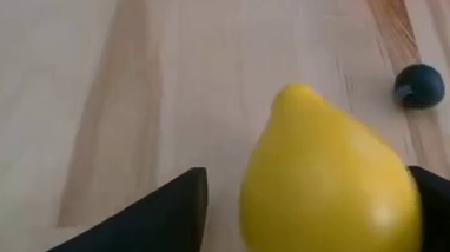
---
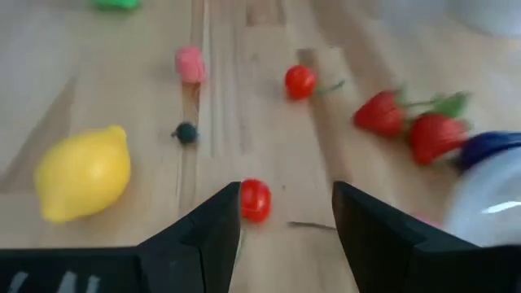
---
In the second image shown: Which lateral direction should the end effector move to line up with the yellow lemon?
left

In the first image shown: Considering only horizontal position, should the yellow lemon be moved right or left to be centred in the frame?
left

